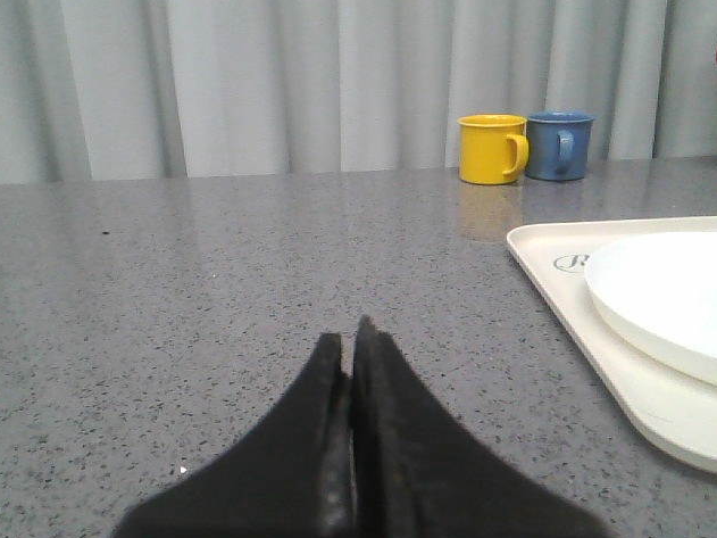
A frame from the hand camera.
viewer distance to point (610, 292): 34.7 centimeters
point (428, 145) → point (610, 292) length: 41.4 centimeters
point (624, 446) depth value: 23.4 centimeters
